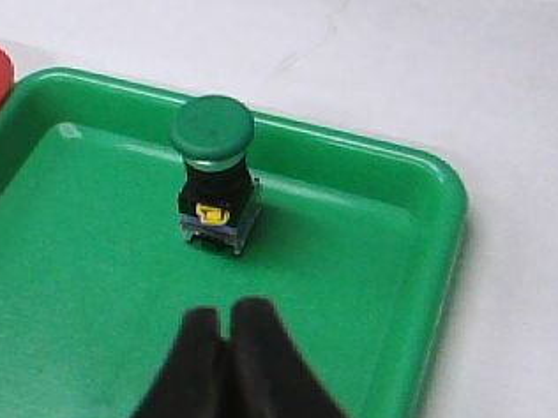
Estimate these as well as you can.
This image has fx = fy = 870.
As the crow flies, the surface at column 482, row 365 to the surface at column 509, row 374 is 11 millimeters.
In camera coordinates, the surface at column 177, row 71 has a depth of 511 millimeters.
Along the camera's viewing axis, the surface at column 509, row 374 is 392 millimeters out.
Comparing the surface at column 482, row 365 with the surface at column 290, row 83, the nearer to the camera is the surface at column 482, row 365.
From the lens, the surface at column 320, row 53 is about 516 millimeters away.
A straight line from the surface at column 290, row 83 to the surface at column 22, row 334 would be 206 millimeters long.
